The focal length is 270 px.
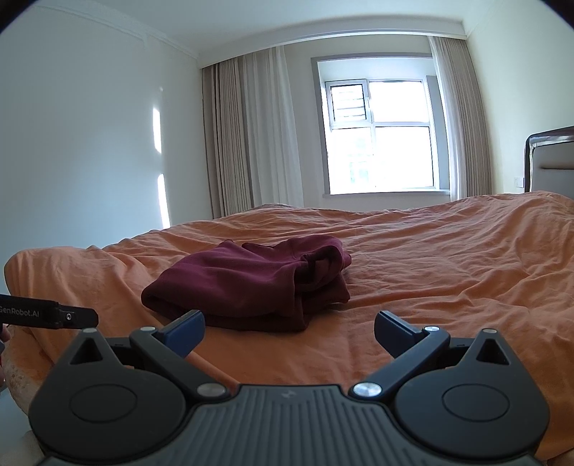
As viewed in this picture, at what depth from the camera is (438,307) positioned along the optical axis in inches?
10.89

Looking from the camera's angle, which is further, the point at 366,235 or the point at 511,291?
the point at 366,235

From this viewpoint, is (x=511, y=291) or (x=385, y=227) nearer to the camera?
(x=511, y=291)

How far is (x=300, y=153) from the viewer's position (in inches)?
111.52

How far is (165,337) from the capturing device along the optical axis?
0.090m

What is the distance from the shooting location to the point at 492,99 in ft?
5.650

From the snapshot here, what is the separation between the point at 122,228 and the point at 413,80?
12.543ft

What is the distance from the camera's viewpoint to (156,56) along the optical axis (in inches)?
75.09

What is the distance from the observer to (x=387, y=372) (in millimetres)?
65

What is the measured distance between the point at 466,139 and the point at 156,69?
10.668 ft

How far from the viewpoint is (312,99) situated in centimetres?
264.9

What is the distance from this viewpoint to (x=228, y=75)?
2678 millimetres

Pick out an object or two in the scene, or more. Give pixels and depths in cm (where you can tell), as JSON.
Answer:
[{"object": "orange bedspread", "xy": [448, 269], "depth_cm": 37.6}, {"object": "bright window", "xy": [380, 136]}]

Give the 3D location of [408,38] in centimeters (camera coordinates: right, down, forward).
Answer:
(137.2, -243.3, 211.3)

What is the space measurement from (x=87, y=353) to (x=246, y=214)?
84.9 cm

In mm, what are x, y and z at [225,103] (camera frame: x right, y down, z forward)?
(-764, -1740, 2773)

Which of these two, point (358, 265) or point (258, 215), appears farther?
point (258, 215)

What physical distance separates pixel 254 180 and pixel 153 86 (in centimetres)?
155.8
